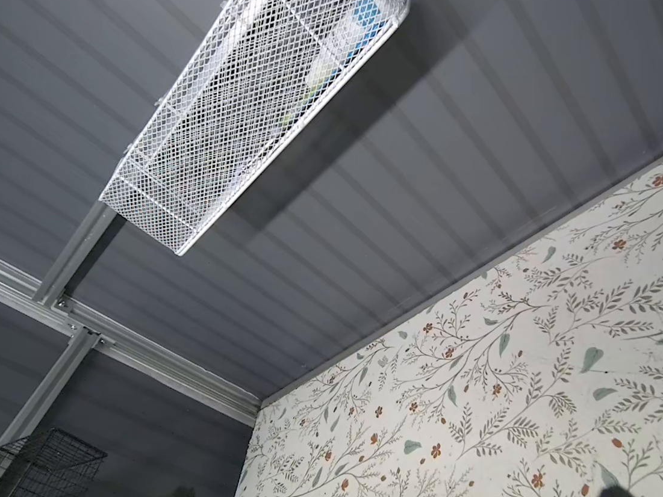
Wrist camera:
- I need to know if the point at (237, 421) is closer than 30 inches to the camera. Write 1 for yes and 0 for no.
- 0
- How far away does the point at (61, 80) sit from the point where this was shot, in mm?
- Around 584 millimetres.
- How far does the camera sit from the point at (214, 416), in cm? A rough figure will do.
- Around 95 centimetres.
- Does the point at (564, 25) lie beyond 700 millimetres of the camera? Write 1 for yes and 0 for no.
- 0
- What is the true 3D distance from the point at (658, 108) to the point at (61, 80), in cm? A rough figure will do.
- Around 75 centimetres.
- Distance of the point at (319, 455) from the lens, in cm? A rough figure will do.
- Around 67 centimetres.
